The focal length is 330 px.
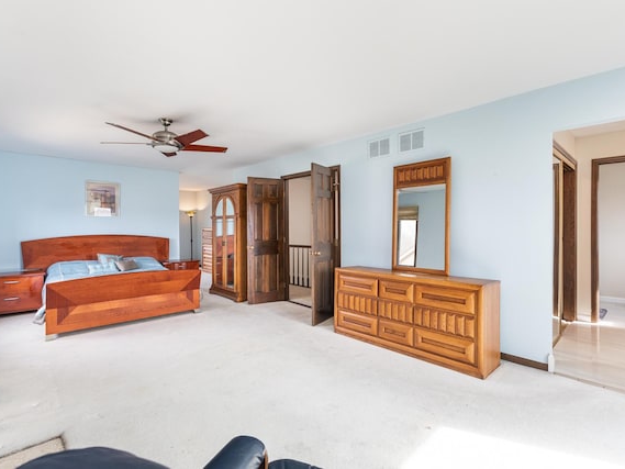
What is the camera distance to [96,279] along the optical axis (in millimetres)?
4108

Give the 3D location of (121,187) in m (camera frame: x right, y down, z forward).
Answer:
(-3.74, -0.92, 6.52)

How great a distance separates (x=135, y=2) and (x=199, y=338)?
129 inches

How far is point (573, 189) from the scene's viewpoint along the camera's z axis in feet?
14.3

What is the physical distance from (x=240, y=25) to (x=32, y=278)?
519 cm

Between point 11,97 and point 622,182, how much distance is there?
8.38 meters

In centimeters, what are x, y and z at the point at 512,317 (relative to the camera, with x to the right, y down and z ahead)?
(196, 82, 318)

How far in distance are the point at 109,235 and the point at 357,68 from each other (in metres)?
5.73

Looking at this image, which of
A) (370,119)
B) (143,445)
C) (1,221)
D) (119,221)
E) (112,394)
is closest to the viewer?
(143,445)

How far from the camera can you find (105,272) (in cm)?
521

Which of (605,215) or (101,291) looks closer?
(101,291)

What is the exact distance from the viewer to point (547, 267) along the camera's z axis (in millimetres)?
2971

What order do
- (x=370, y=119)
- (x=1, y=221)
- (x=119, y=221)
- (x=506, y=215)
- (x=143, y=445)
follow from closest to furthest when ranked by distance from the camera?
(x=143, y=445), (x=506, y=215), (x=370, y=119), (x=1, y=221), (x=119, y=221)

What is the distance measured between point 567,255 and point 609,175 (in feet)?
7.59

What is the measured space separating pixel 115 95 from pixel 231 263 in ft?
11.9

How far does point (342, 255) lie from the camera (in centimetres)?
487

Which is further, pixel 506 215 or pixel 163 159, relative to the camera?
pixel 163 159

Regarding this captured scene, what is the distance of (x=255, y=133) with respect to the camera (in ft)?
14.8

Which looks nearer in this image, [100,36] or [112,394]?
[100,36]

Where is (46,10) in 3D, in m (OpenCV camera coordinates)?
(-1.55, -1.31, 1.95)

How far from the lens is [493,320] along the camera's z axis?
305cm

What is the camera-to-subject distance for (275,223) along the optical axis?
19.4ft

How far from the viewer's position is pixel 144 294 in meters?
4.56
